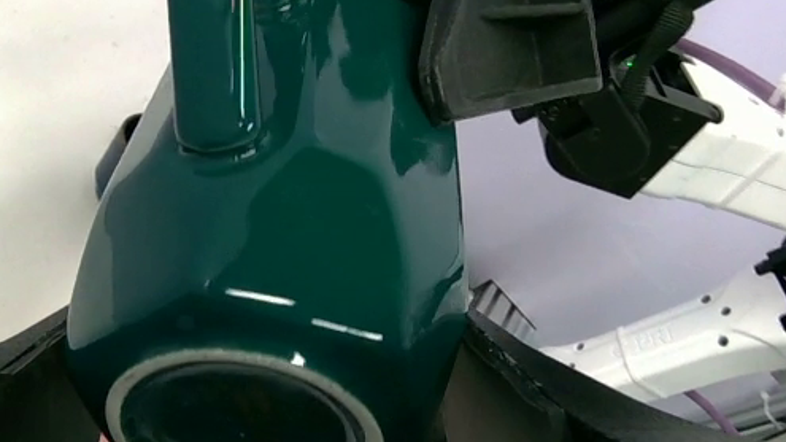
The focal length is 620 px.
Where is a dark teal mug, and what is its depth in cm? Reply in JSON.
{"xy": [270, 293], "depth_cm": 8.7}
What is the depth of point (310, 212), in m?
0.096
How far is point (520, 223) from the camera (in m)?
0.799
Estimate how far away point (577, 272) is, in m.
0.790
